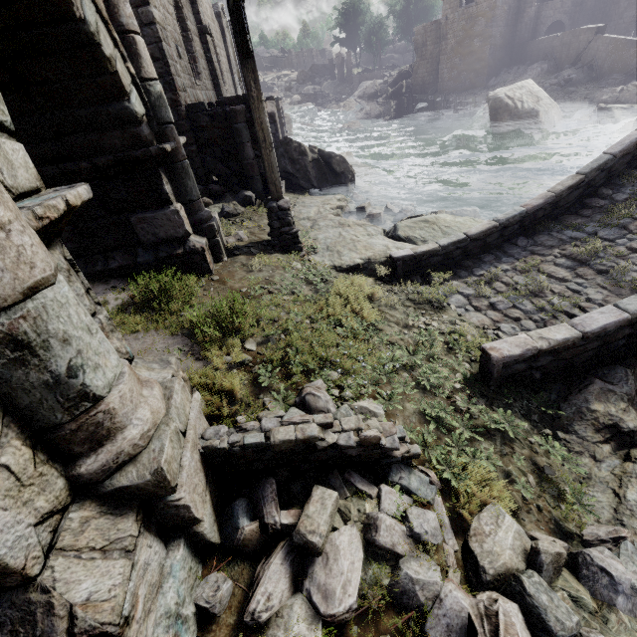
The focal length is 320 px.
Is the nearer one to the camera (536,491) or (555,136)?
(536,491)

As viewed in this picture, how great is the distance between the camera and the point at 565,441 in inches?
174

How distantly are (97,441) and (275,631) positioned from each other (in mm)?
1885

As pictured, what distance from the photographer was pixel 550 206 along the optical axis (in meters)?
7.66

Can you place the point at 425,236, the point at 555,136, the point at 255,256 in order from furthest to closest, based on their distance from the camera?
the point at 555,136 → the point at 425,236 → the point at 255,256

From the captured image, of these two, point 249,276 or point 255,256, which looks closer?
point 249,276

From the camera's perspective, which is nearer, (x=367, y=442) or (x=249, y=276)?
(x=367, y=442)

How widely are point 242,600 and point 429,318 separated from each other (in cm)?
522

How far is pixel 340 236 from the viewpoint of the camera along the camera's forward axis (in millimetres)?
9375

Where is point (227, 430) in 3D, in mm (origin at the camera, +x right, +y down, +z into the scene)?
(-846, 1040, 2957)

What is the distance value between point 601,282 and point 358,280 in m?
4.58

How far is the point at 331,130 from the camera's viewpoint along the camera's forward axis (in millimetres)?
36188

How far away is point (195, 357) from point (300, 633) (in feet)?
11.0

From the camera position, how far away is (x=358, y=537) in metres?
2.85

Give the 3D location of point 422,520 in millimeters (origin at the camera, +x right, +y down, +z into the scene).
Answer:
(982, 1902, 3006)

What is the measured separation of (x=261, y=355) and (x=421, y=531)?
2.96m

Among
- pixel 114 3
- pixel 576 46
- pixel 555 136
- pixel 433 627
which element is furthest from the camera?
pixel 576 46

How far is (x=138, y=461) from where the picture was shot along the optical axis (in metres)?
2.18

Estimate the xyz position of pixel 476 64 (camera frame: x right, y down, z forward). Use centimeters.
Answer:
(1658, -2672, 3347)

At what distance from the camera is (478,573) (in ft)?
9.24

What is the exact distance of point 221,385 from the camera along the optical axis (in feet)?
13.8

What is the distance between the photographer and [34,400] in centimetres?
176

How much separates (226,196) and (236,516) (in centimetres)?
968
